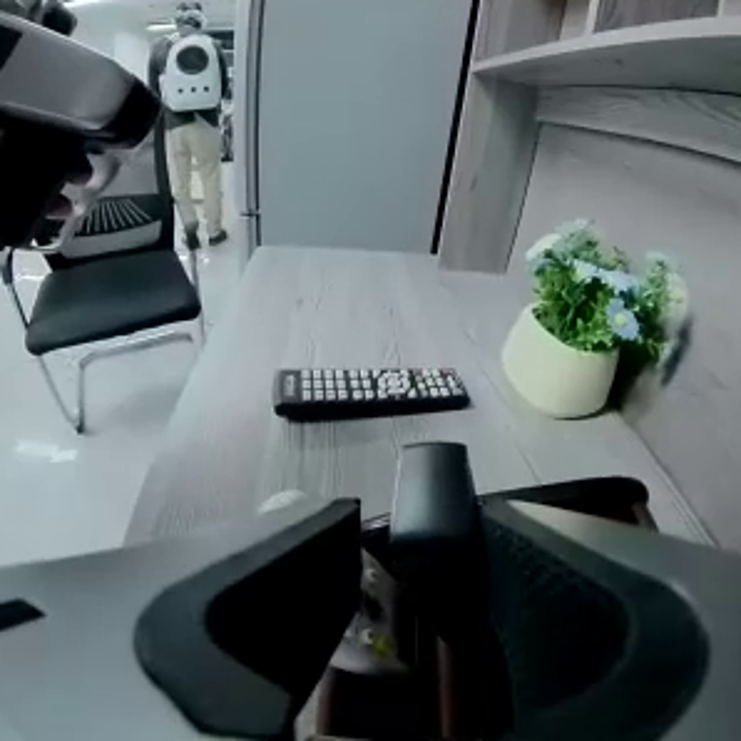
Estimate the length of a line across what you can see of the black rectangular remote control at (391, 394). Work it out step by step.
Real span ≈ 17.7 cm
Opposite edges: (274, 394), (466, 394)
Span in pixels = 466 − 274 = 192 px
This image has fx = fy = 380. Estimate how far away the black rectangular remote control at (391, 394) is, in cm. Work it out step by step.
Distance from the camera = focal length × real span ÷ span in pixels = 380 × 17.7 ÷ 192 = 35.0 cm
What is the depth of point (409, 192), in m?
0.978
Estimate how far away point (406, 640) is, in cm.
14.2
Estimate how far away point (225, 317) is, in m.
0.446
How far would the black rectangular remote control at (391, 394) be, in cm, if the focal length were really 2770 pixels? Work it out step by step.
Distance from the camera = focal length × real span ÷ span in pixels = 2770 × 17.7 ÷ 192 = 255.4 cm
